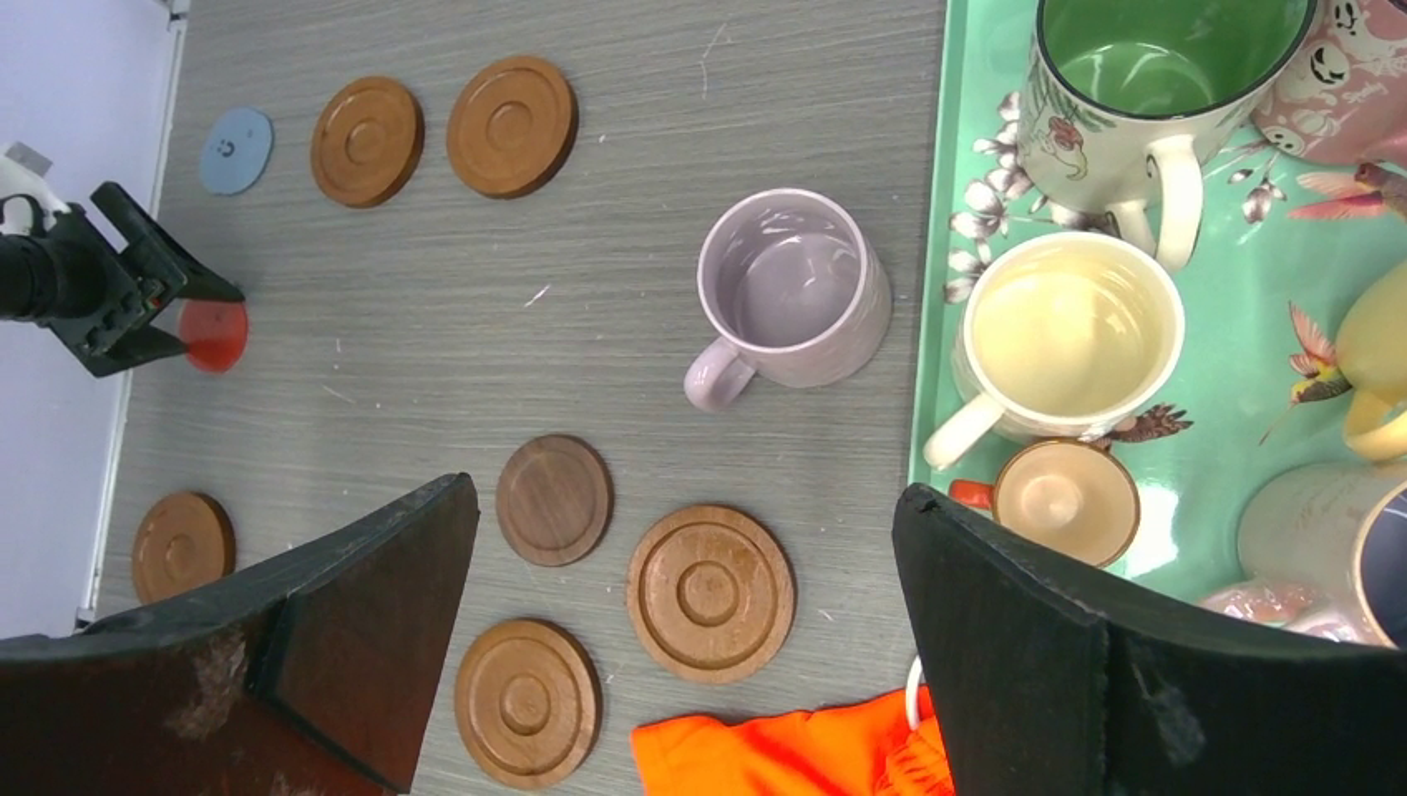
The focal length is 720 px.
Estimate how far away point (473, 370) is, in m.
0.53
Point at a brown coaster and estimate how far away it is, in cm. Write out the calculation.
Location: (710, 592)
Edges: (710, 506), (710, 682)
Size in pixels = 682 - 506 = 176 px
Actual size: about 10.7 cm
Depth = focal length * actual size / size in pixels = 720 * 10.7 / 176 = 43.8 cm
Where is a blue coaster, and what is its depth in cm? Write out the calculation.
Location: (236, 150)
Edges: (215, 192), (256, 111)
Size in pixels = sqrt((256 - 215)^2 + (192 - 111)^2) = 91 px
Actual size: about 8.3 cm
Depth = focal length * actual size / size in pixels = 720 * 8.3 / 91 = 65.7 cm
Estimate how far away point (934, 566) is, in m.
0.12
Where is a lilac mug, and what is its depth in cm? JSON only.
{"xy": [793, 282], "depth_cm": 45.5}
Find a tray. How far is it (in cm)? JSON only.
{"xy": [1273, 261], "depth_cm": 37.1}
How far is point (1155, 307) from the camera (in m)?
0.33
